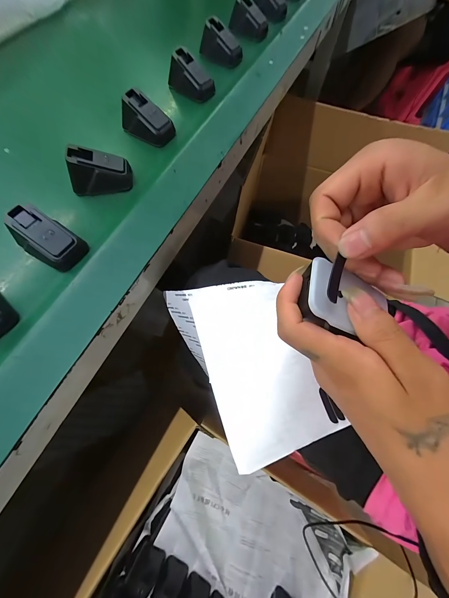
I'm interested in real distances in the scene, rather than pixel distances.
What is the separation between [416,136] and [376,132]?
3.73 inches

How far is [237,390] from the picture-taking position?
9.32 inches

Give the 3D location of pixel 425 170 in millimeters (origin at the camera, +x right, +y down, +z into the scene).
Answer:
(116, -74, 141)

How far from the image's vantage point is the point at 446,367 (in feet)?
0.94

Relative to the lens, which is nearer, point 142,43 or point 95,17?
point 95,17

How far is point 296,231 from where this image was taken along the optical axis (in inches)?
39.36

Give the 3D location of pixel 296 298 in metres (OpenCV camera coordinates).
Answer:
(0.048, 0.000, 0.162)

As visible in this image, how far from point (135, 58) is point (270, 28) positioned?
0.50 metres

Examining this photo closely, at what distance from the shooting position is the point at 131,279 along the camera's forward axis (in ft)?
0.85

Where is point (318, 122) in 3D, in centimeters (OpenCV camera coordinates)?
(25.2, -47.5, 65.9)

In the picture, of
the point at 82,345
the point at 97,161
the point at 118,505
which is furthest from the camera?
the point at 118,505

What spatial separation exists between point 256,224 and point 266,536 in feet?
3.02

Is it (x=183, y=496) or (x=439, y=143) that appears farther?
(x=439, y=143)

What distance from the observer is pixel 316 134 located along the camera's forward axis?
2.265 ft

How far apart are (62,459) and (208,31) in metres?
0.96

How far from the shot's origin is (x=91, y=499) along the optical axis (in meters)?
0.57

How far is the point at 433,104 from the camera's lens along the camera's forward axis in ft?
2.76

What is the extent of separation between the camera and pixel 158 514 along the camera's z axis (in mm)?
484

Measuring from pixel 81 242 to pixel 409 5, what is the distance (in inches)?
37.09

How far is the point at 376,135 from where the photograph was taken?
2.171 ft

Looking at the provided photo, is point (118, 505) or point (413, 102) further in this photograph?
point (413, 102)

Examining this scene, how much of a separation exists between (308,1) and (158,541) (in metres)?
1.12

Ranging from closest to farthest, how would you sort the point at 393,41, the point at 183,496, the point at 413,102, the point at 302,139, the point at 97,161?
the point at 97,161 → the point at 183,496 → the point at 302,139 → the point at 393,41 → the point at 413,102
